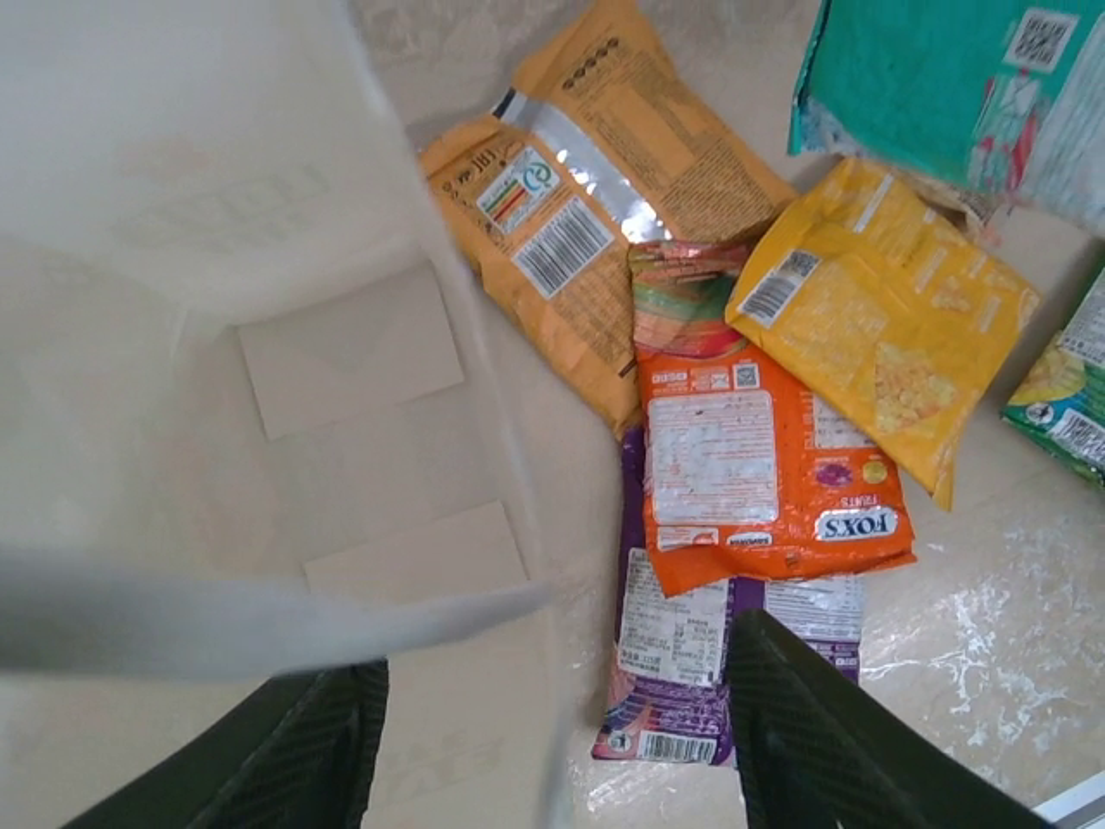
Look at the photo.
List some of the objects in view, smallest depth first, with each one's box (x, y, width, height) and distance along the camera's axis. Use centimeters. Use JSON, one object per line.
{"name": "teal snack bag", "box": [789, 0, 316, 235], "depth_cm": 17.4}
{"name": "orange snack bag", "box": [630, 242, 285, 354], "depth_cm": 31.6}
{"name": "purple snack bag", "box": [592, 428, 271, 339], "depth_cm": 31.7}
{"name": "yellow snack bag", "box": [725, 159, 314, 350], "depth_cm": 31.9}
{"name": "yellow snack bag", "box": [421, 0, 373, 435], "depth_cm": 32.0}
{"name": "teal snack bag", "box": [1003, 268, 102, 219], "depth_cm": 32.9}

